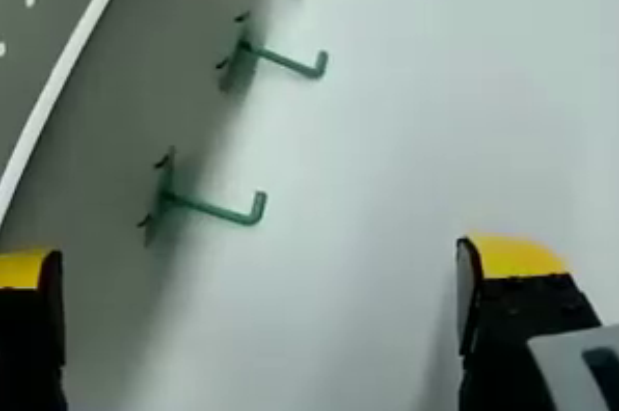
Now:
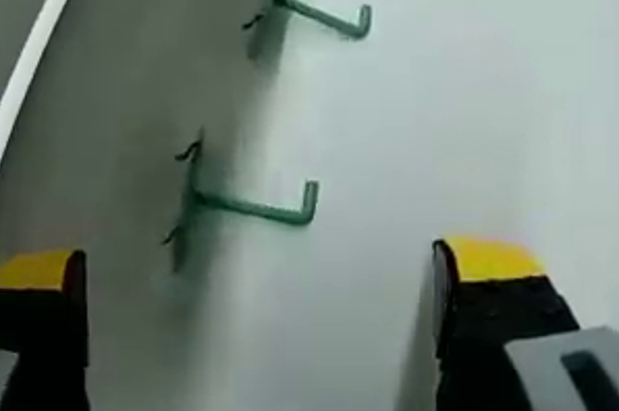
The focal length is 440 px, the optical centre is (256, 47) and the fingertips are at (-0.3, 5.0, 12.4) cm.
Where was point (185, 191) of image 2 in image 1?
[158, 190]
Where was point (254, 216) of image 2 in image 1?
[213, 215]
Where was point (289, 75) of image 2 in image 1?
[255, 106]
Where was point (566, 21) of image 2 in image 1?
[527, 61]
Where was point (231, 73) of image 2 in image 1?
[205, 101]
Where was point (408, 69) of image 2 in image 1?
[358, 104]
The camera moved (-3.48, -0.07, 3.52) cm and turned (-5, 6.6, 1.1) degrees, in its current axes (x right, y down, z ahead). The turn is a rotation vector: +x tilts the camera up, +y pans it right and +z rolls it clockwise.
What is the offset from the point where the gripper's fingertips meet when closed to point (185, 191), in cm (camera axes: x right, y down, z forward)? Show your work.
Match in image 1: (158, 190)
Lens distortion: small
Corrected for the turn = (158, 190) rotated by (5, -6.6, -1.1) degrees = (109, 155)
Disparity in x = 109 - 185 = -76 px
Pixels from centre = 109 - 256 = -147 px
Depth = (focal length · move right - pixels from centre · move ahead) / disparity = (440 · (-3.48) - (-147) · 3.52) / (-76) = (-1531.2 - (-517.44)) / (-76) = -1013.76 / (-76) = 13.3 cm
Right of the camera ≈ -2.3 cm
Down from the camera ≈ 4.6 cm
From the fingertips = (right, down, depth) - fingertips = (-2.3, 4.6, 13.3) - (-0.3, 5.0, 12.4) = (-2.0, -0.4, 0.9) cm
Between the fingers? maybe
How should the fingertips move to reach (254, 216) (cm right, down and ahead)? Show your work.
Match in image 1: (213, 215)
Lens distortion: small
Corrected for the turn = (213, 215) rotated by (5, -6.6, -1.1) degrees = (166, 176)
Disparity in x = 166 - 254 = -88 px
Pixels from centre = 166 - 256 = -90 px
Depth = (focal length · move right - pixels from centre · move ahead) / disparity = (440 · (-3.48) - (-90) · 3.52) / (-88) = (-1531.2 - (-316.8)) / (-88) = -1214.4 / (-88) = 13.8 cm
Right of the camera ≈ -0.1 cm
Down from the camera ≈ 5.6 cm
From the fingertips = (right, down, depth) - fingertips = (-0.1, 5.6, 13.8) - (-0.3, 5.0, 12.4) = (0.2, 0.6, 1.4) cm
Between the fingers? maybe
